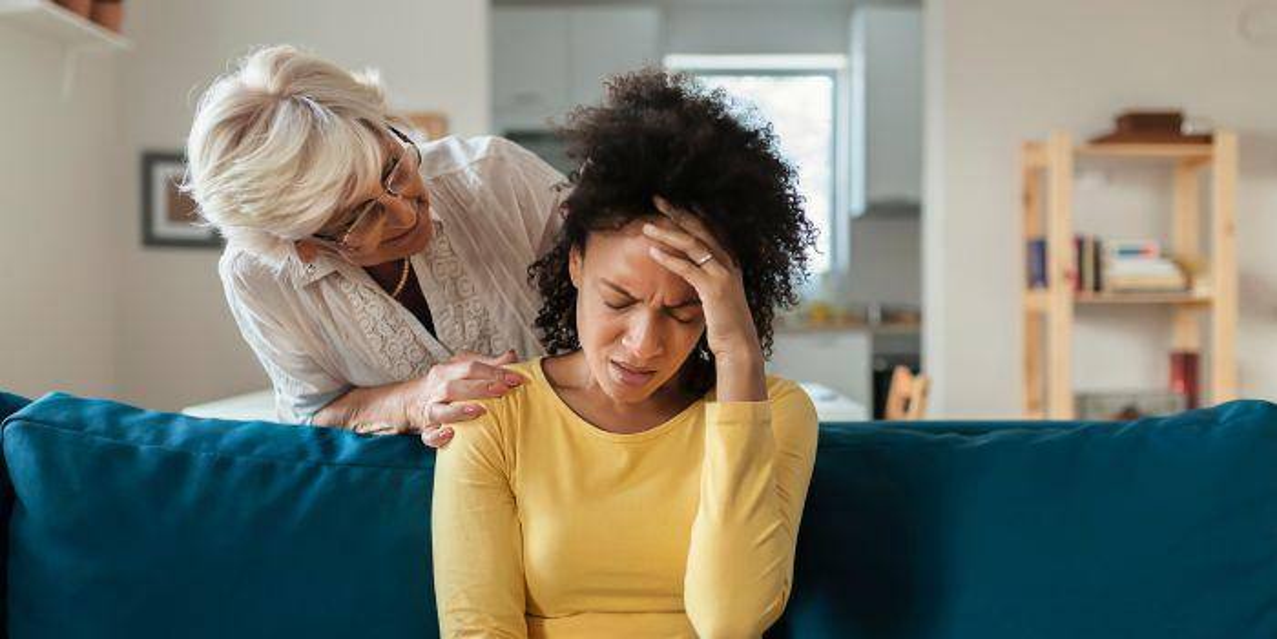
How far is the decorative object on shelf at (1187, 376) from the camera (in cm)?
476.6
